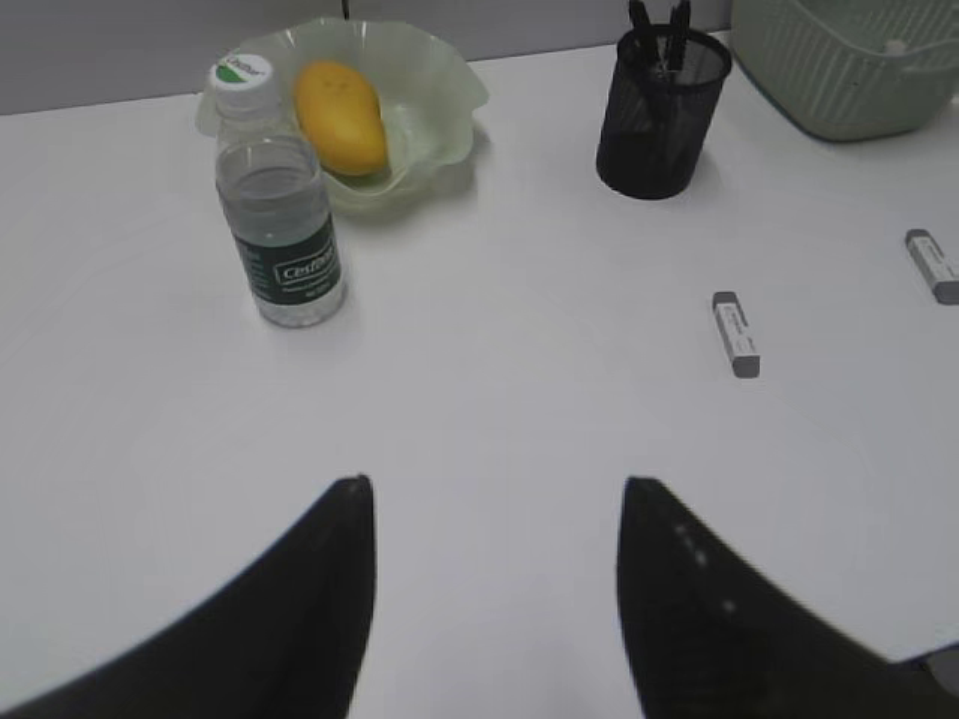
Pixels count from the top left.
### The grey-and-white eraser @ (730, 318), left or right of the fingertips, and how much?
Close to 159 mm to the right.

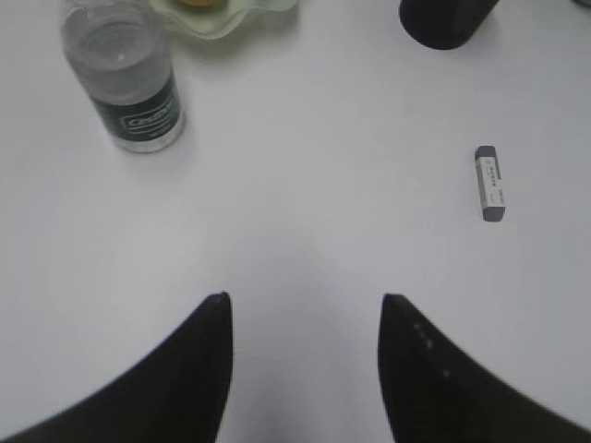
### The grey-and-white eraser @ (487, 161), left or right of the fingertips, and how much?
Close to 158 mm to the right.

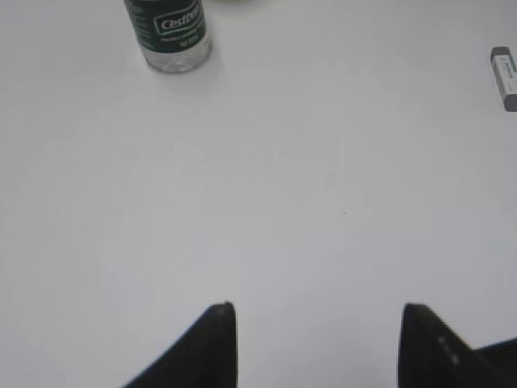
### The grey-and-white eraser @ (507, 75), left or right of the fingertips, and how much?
Close to 166 mm to the right.

